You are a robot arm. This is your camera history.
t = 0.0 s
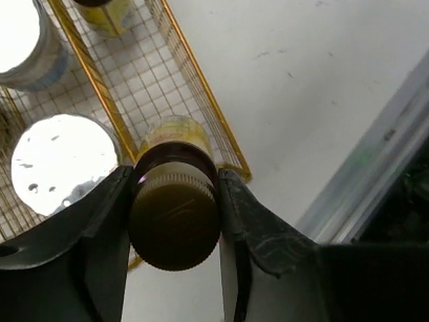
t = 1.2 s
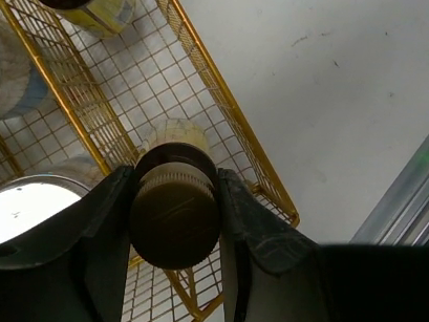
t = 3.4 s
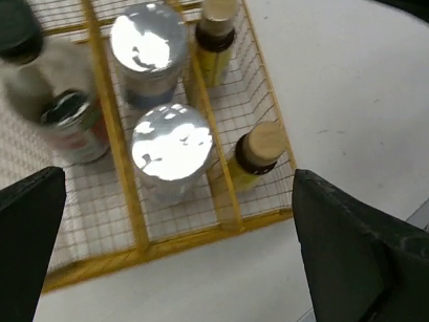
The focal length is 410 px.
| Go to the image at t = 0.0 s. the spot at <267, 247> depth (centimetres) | 7.9 |
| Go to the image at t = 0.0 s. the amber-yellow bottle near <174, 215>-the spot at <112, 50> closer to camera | amber-yellow bottle near <174, 215> |
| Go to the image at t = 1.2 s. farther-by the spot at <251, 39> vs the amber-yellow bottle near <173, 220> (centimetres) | 21.2 |
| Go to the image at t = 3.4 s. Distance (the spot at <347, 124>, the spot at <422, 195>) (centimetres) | 12.3 |
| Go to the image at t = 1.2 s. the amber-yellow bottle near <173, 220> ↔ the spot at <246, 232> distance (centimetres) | 3.7 |
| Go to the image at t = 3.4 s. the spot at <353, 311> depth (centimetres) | 9.8 |
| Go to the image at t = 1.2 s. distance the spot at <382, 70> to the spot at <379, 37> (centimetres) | 2.8 |
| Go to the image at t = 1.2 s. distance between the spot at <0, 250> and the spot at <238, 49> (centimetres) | 28.6 |
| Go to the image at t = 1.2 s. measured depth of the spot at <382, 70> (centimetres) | 35.3 |
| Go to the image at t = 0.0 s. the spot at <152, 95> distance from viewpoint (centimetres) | 40.0 |
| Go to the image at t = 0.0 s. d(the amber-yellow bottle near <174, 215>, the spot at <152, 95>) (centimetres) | 29.5 |
